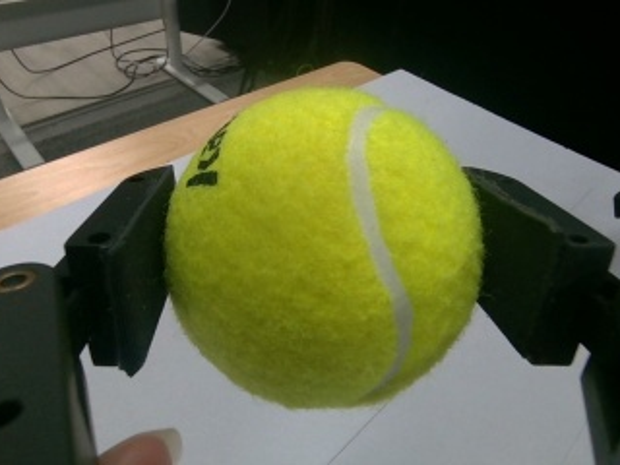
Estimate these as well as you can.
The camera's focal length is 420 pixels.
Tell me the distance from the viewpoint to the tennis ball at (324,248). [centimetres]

Estimated at 7.3cm.

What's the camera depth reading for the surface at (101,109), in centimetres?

Close to 179.2cm.

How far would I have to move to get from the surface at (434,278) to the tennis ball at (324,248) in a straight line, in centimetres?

2.1cm

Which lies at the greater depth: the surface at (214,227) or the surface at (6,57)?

The surface at (6,57) sits farther back.

